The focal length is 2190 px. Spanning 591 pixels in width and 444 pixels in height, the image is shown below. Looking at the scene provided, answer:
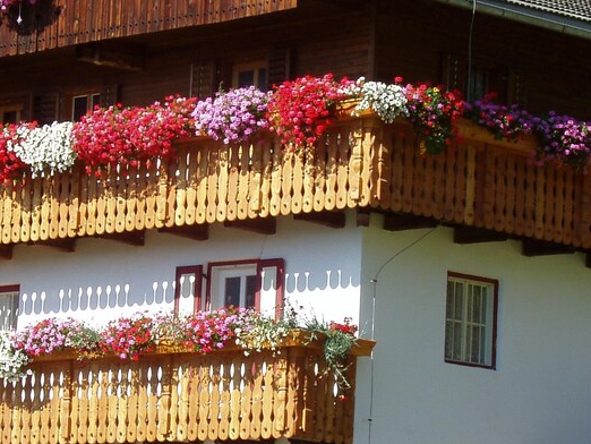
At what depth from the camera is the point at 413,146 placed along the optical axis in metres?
24.1

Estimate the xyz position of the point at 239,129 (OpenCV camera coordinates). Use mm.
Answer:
(-630, -1037, 24651)

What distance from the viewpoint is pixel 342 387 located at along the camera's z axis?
24.1 metres

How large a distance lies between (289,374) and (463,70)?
4.85 metres

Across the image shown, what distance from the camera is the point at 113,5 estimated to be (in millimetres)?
26900

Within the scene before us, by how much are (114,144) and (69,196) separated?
121cm

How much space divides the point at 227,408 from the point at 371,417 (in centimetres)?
169

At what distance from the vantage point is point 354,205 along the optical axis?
23656mm

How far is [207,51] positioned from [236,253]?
2674 millimetres

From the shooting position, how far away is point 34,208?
27.1 m

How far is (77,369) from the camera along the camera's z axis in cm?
2599

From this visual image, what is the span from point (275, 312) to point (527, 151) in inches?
135

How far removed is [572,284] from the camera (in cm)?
2735

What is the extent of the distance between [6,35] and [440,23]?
584cm

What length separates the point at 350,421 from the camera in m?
24.2

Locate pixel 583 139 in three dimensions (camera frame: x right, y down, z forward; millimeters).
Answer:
(3340, -952, 25613)

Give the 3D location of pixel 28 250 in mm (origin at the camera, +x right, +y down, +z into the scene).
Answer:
(-3484, 377, 28568)

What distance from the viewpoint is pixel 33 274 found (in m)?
28.5
